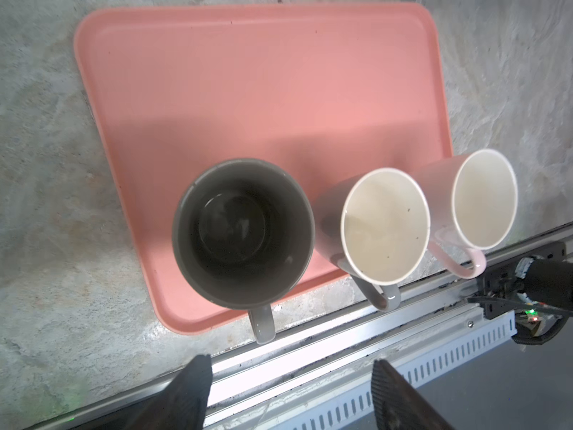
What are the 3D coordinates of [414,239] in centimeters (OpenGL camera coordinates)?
(10.8, -2.0, -20.1)

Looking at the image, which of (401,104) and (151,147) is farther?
(401,104)

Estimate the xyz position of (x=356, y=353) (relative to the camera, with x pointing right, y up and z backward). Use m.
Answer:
(0.088, -0.163, -0.292)

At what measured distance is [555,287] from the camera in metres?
0.33

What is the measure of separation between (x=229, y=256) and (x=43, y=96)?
0.19 m

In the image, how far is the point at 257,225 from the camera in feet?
0.82

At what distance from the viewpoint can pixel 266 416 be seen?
25.4cm

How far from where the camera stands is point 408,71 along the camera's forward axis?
31.7 centimetres

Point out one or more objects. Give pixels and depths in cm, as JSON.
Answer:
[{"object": "grey-handled mug", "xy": [385, 225], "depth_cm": 22.9}, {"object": "counter", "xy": [33, 186], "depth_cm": 20.2}, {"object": "pink-handled mug", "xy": [485, 199], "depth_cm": 24.1}, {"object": "dark grey mug", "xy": [244, 232], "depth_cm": 24.5}, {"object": "tray", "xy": [256, 93], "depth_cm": 25.8}]

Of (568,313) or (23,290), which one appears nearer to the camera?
(23,290)

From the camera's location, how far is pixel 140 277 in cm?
22.5

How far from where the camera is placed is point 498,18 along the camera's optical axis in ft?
1.22

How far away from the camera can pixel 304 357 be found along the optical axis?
0.27m

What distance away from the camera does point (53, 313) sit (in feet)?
0.67

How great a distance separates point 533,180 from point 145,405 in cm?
62.2

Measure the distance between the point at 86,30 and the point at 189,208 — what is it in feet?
0.63

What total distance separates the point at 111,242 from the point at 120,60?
15.0 centimetres

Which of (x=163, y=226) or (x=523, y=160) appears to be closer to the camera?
(x=163, y=226)
